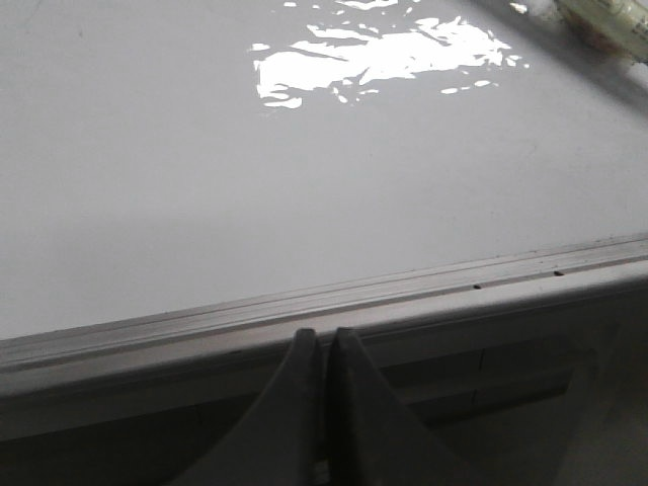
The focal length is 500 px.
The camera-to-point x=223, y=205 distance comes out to 0.186m.
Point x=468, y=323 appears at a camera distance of 0.186m.
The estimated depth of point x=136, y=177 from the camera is 0.185m.
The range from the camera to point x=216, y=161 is 0.189m.
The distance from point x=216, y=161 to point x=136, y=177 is 0.029m.
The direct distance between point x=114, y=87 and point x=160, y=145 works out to 0.028m.
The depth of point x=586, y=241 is 0.197m.
